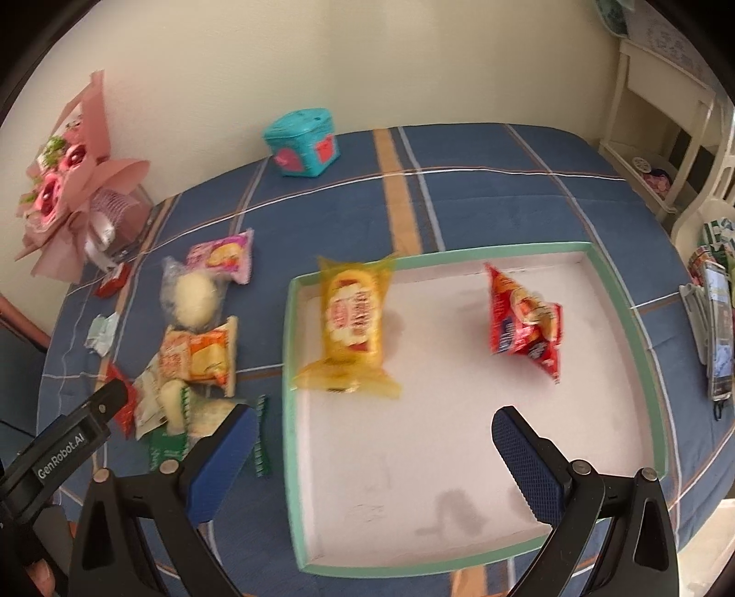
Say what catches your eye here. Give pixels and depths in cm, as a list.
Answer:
- red bag (524, 322): 16.8 cm
- tray (590, 413): 17.0 cm
- yellow pack (354, 322): 18.3 cm

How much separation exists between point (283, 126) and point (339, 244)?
195mm

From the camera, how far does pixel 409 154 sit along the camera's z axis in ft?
1.133

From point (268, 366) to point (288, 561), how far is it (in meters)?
0.167

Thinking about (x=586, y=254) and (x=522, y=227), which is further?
(x=522, y=227)

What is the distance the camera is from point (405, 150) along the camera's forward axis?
0.351 metres

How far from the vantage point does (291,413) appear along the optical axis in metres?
0.186

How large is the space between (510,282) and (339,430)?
16.4 centimetres

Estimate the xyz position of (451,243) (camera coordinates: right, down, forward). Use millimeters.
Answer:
(78, -80, 263)

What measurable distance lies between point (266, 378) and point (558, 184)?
1.384ft

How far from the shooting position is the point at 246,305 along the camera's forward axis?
264 mm

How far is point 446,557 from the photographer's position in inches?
5.54

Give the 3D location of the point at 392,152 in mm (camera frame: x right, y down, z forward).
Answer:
(30, -249, 354)

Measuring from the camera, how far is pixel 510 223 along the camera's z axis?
0.265 m

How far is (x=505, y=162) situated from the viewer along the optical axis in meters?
0.318

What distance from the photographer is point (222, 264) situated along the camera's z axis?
0.260 meters

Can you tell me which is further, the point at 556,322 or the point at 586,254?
the point at 586,254

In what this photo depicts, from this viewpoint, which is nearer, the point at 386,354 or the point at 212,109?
the point at 386,354
